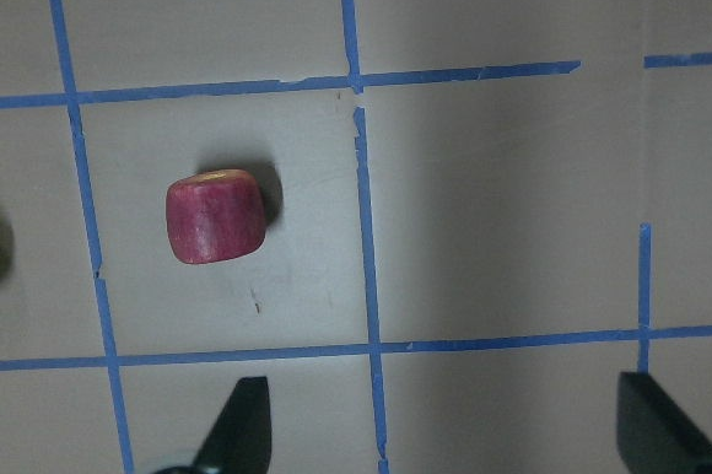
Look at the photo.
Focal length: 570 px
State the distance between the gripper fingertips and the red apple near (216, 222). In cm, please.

30.2 centimetres

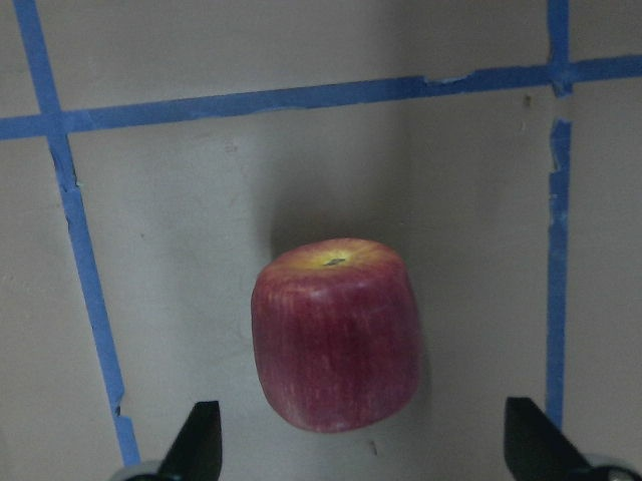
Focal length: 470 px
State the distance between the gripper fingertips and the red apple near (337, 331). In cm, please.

2.8 centimetres

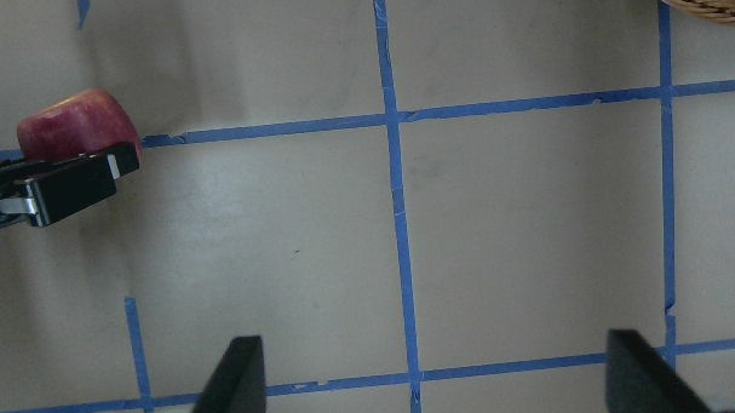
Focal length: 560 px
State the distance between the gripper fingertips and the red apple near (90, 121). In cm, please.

34.5 centimetres

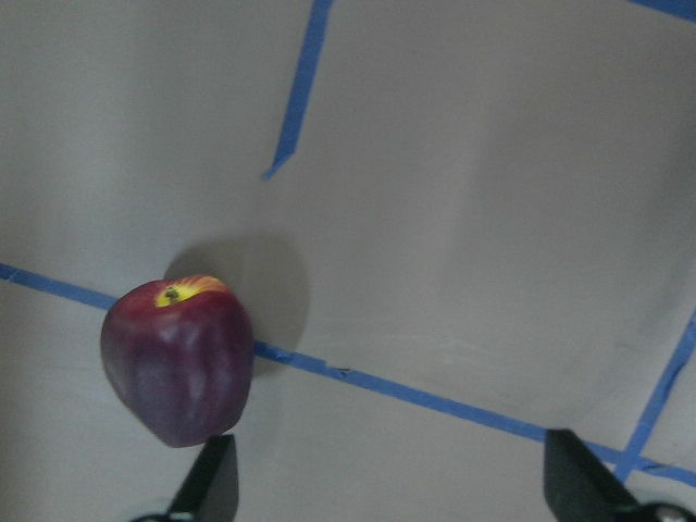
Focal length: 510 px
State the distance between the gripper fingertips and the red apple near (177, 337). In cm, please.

12.2 centimetres

